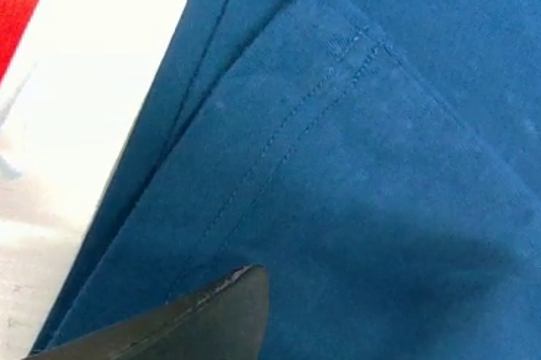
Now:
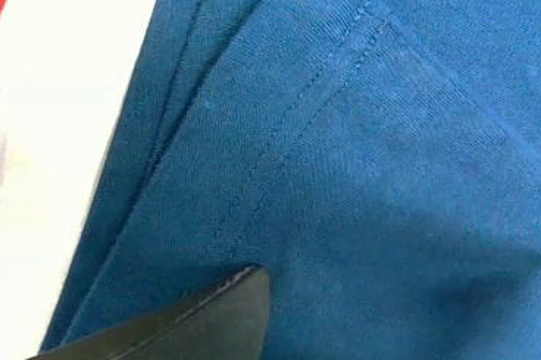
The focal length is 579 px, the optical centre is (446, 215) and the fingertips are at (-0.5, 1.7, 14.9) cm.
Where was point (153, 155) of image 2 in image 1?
[166, 146]
